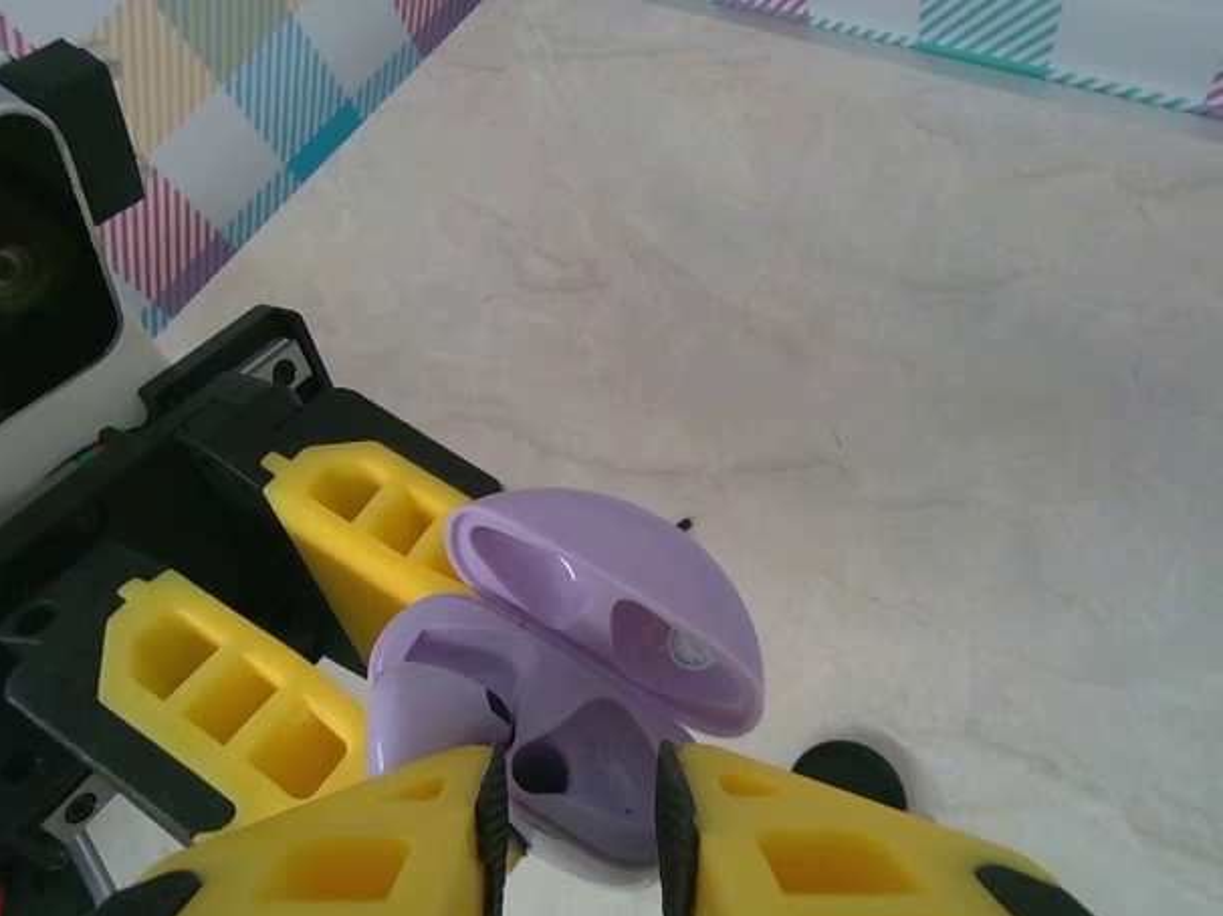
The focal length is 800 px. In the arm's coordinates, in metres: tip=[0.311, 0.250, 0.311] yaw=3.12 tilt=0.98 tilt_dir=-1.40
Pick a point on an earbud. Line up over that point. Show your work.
Earbud: at (418, 697)
Going straight down, the gripper lands at: (594, 792)
Offset right in the picture ≈ -0.018 m
Offset up in the picture ≈ 0.011 m
Picture right, in the arm's axes = (cos(yaw), sin(yaw)) = (cos(3.12), sin(3.12)) = (-1.000, 0.022)
Picture up, in the arm's axes = (-sin(yaw), cos(yaw)) = (-0.022, -1.000)
Move = offset right * picture right + offset up * picture up = -0.018 * (-1.000, 0.022) + 0.011 * (-0.022, -1.000) = (0.018, -0.011) m
New position = tip + move = (0.311, 0.250) + (0.018, -0.011) = (0.329, 0.239) m
Length of the move = sqrt(0.018^2 + (-0.011)^2) = 0.021 m
Lined up before the move (within 0.02 m)? 0.021 >= 0.02, so no
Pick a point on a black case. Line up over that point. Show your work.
Black case: at (850, 771)
Going straight down, the gripper lands at: (594, 792)
Offset right in the picture ≈ 0.038 m
Offset up in the picture ≈ 0.038 m
Picture right, in the arm's axes = (cos(yaw), sin(yaw)) = (cos(3.12), sin(3.12)) = (-1.000, 0.022)
Picture up, in the arm's axes = (-sin(yaw), cos(yaw)) = (-0.022, -1.000)
Move = offset right * picture right + offset up * picture up = 0.038 * (-1.000, 0.022) + 0.038 * (-0.022, -1.000) = (-0.039, -0.037) m
New position = tip + move = (0.311, 0.250) + (-0.039, -0.037) = (0.272, 0.213) m
Length of the move = sqrt((-0.039)^2 + (-0.037)^2) = 0.054 m
Lined up before the move (within 0.02 m)? 0.054 >= 0.02, so no
